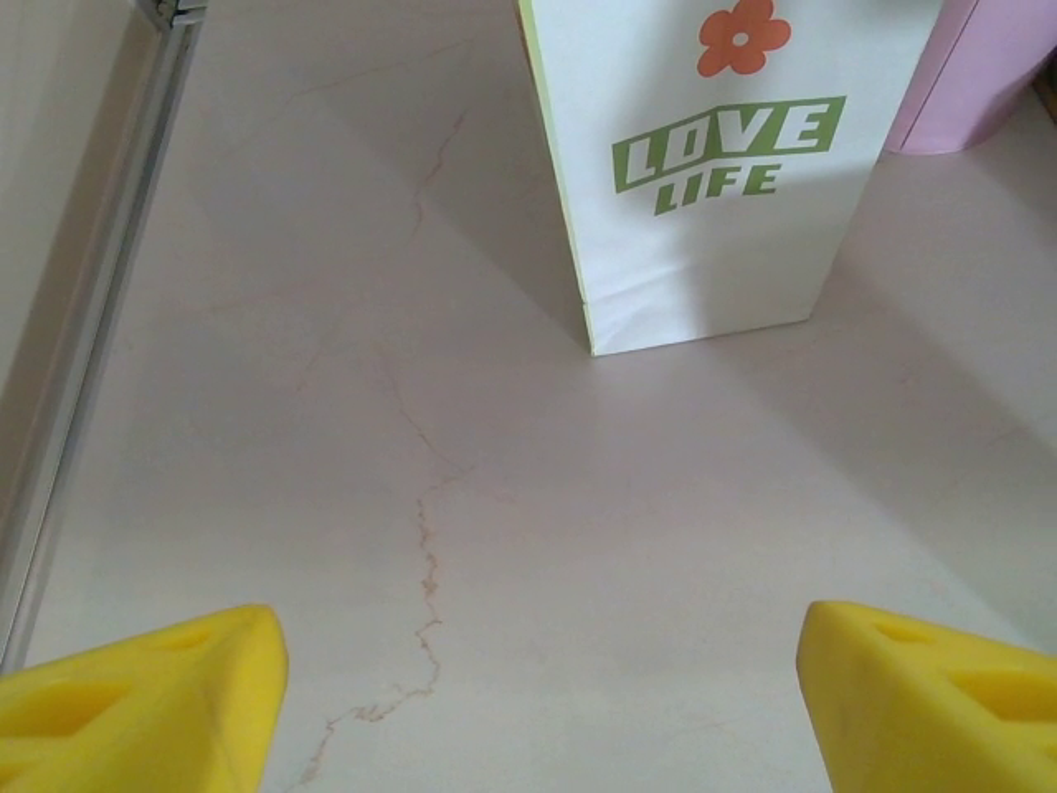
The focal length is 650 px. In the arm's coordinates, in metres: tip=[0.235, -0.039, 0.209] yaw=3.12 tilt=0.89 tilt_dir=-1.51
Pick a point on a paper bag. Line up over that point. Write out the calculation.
Paper bag: at (709, 182)
Spot straight below the gripper: (593, 679)
Error right in the image ~ 0.054 m
Error up in the image ~ 0.159 m
Image right, in the arm's axes = (cos(yaw), sin(yaw)) = (cos(3.12), sin(3.12)) = (-1.000, 0.022)
Image up, in the arm's axes = (-sin(yaw), cos(yaw)) = (-0.022, -1.000)
Move = error right * image right + error up * image up = 0.054 * (-1.000, 0.022) + 0.159 * (-0.022, -1.000) = (-0.057, -0.158) m
New position = tip + move = (0.235, -0.039) + (-0.057, -0.158) = (0.178, -0.197) m
Length of the move = sqrt((-0.057)**2 + (-0.158)**2) = 0.168 m
Already lined up (within 0.02 m)? 0.168 >= 0.02, so no
